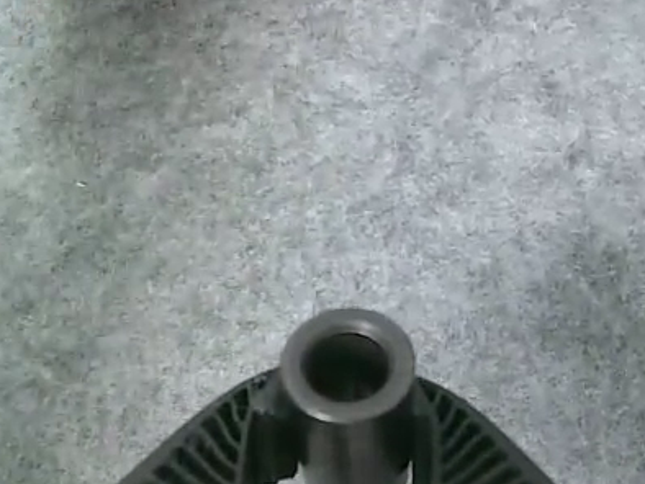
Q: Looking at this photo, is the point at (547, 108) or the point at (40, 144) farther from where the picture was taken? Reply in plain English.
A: The point at (40, 144) is further away.
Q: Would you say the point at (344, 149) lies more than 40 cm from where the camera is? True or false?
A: False
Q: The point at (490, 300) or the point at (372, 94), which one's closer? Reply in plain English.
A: The point at (490, 300) is closer.
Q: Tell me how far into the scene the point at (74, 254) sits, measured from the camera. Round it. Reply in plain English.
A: Roughly 26 cm.
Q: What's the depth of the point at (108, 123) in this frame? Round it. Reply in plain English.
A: I'd estimate 27 cm.
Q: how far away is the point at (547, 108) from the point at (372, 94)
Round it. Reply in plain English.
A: About 6 cm apart.
